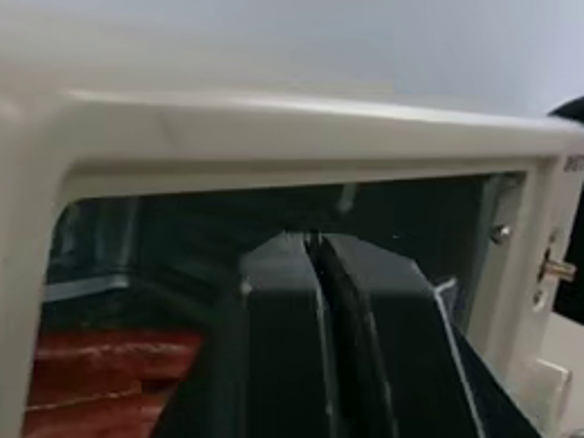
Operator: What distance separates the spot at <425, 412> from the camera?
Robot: approximately 66 millimetres
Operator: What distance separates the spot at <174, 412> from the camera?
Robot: approximately 68 millimetres
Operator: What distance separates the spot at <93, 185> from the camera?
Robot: approximately 136 millimetres
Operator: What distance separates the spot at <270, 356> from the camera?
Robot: approximately 68 millimetres
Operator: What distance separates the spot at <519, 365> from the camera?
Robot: approximately 404 millimetres
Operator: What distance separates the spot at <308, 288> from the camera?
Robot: approximately 77 millimetres
